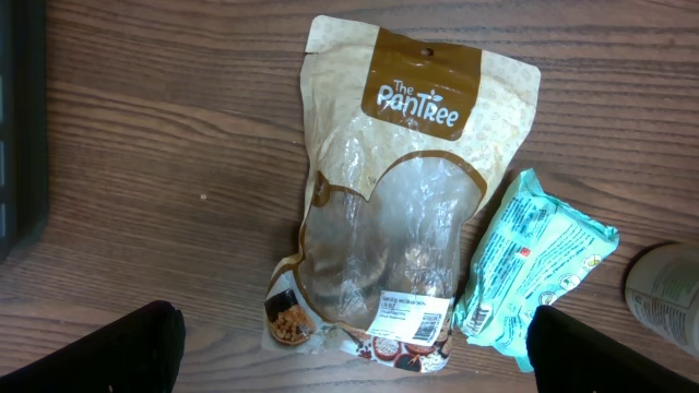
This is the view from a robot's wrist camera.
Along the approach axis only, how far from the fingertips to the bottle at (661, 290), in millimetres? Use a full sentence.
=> To be level with the bottle at (661, 290), the gripper must still advance 111 mm.
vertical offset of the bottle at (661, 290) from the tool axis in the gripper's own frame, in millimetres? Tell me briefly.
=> Move the gripper 86 mm down.
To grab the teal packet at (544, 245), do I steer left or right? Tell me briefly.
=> The teal packet at (544, 245) lies to the gripper's right.
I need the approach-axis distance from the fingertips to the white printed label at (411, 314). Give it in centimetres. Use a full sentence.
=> Ignoring sideways offset, the white printed label at (411, 314) is ahead of the fingertips along the tool axis by 10.2 cm.
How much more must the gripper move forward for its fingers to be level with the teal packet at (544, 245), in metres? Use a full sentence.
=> The remaining forward travel before the fingers are even with the teal packet at (544, 245) is 0.119 m.
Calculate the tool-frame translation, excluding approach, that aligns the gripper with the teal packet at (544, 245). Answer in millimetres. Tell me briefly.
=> Move the gripper 124 mm right and 55 mm down.
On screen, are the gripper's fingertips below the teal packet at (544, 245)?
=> Yes.
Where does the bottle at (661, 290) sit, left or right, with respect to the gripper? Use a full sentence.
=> To bring the tool in line with the bottle at (661, 290), nudge it right.
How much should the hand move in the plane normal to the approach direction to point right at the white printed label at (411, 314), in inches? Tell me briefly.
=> Move the gripper 1.6 in right and 3.8 in down.
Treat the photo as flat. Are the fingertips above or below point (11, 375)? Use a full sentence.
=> The fingertips appear above point (11, 375) in the photo.
